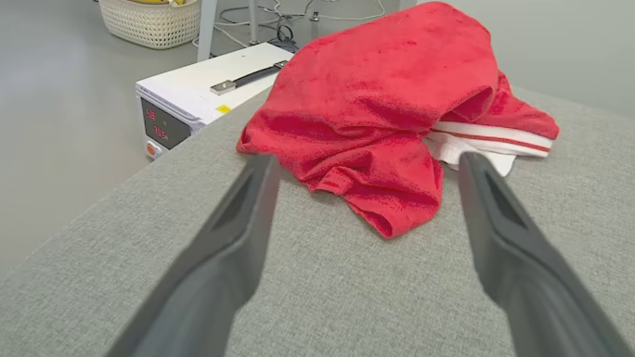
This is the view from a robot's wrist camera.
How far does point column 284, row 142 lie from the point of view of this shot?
32.5 cm
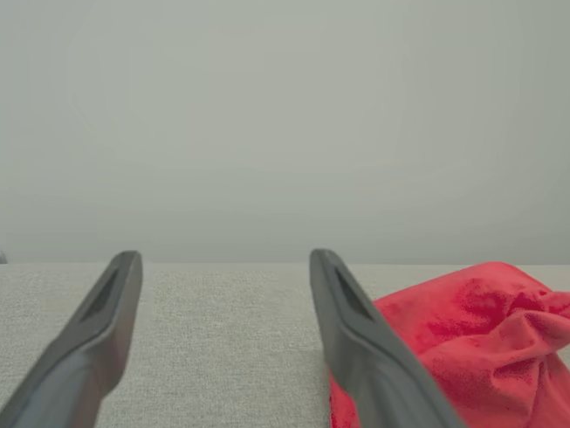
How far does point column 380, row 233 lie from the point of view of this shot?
77.5 cm
